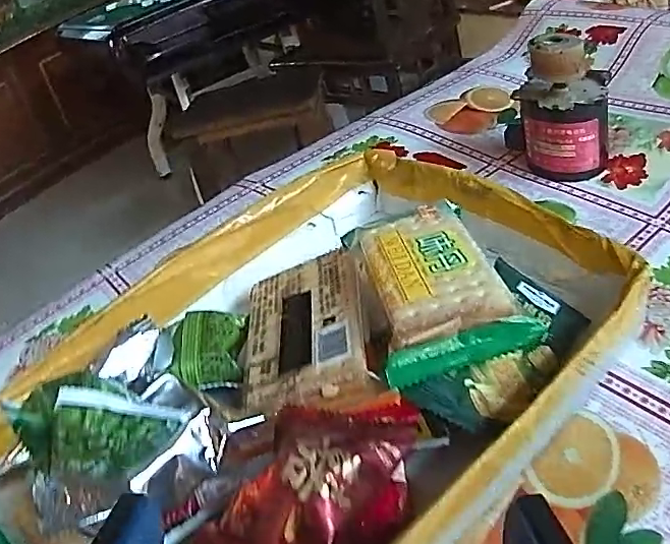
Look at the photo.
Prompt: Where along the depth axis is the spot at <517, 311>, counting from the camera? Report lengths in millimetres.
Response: Looking through the camera, the spot at <517, 311> is about 226 mm away.

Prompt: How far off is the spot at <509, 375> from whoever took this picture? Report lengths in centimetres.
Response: Measured from the camera, the spot at <509, 375> is 23.5 cm away.

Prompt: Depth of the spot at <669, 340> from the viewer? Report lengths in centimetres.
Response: The spot at <669, 340> lies at roughly 25.4 cm from the camera.

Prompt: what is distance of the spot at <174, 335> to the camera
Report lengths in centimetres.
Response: The z-distance from the camera to the spot at <174, 335> is 28.4 cm.

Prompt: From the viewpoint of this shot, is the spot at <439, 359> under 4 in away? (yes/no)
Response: No

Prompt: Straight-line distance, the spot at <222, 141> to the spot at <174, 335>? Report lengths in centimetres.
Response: The 3D distance between the spot at <222, 141> and the spot at <174, 335> comes to 137.0 cm.

